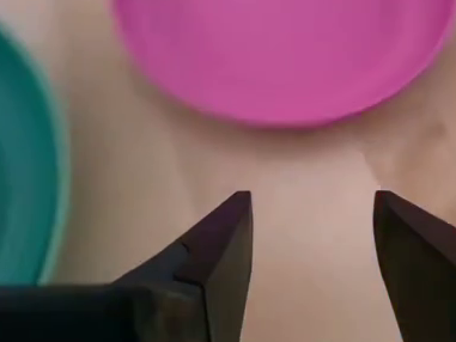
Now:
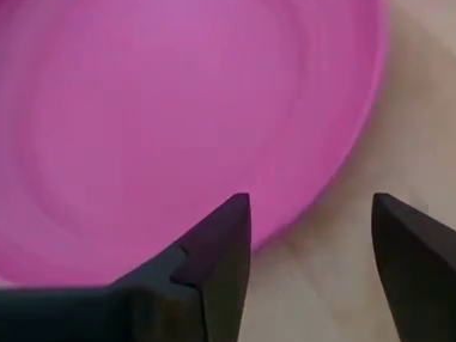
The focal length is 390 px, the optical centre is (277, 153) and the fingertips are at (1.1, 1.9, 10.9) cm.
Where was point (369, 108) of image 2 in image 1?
[421, 70]
